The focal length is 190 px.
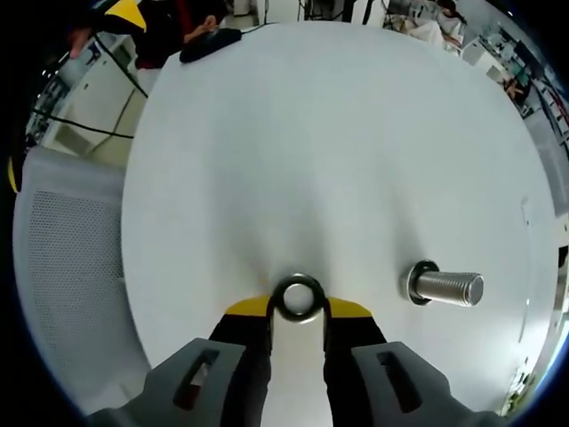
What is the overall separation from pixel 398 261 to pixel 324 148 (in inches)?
4.20

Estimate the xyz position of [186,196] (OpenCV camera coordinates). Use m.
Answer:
(-0.088, -0.018, 0.140)

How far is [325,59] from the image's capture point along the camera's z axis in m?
0.175

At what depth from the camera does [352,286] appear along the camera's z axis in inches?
4.80

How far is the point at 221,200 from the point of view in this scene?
13.8 cm

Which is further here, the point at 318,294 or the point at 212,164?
the point at 212,164

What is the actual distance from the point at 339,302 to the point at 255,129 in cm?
14.8

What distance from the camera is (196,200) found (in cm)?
13.9

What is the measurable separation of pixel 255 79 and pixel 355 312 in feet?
0.761

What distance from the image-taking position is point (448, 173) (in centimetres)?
13.8

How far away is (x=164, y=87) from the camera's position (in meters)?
0.181

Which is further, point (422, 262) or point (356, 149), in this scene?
point (356, 149)

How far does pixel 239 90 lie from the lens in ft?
0.541

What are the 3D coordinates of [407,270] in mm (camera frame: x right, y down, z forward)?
(90, 41, 122)

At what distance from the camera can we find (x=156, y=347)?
0.111 m

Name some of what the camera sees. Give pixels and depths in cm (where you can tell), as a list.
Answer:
- white table [312, 133]: 14.8 cm
- upright threaded bolt [443, 287]: 7.9 cm
- dark ring-shaped washer [299, 299]

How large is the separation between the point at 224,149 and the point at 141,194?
0.098m
